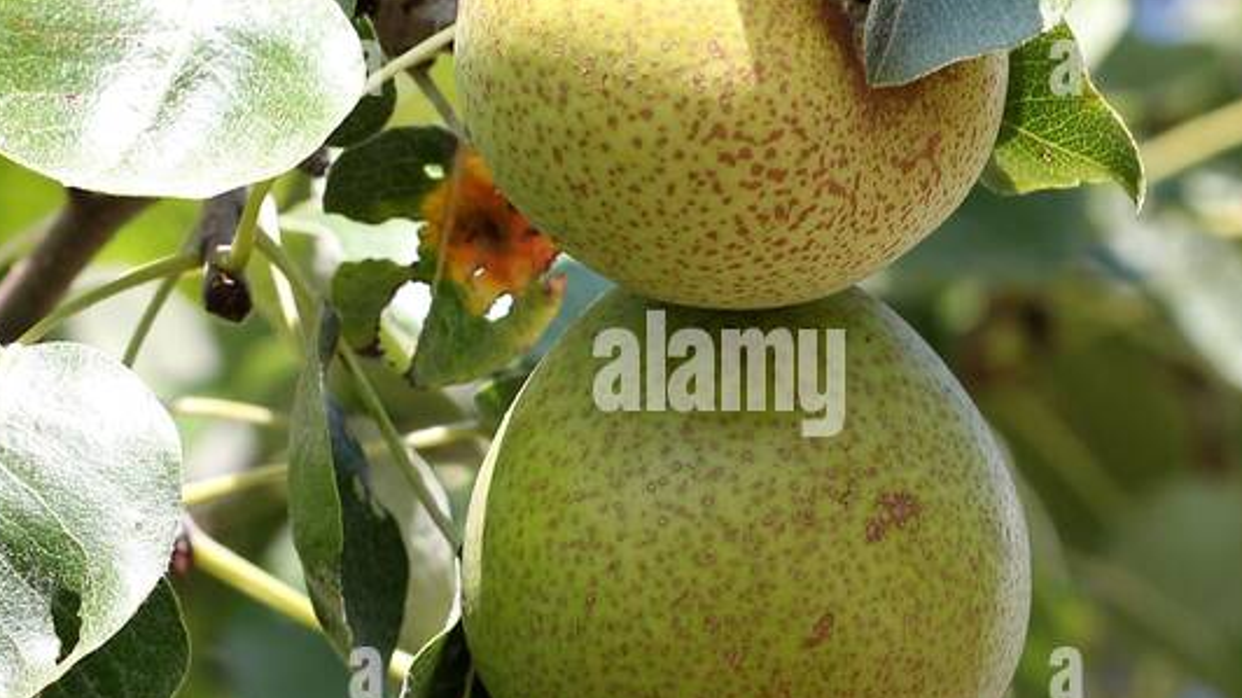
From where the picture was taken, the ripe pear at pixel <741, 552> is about 0.620 meters away.
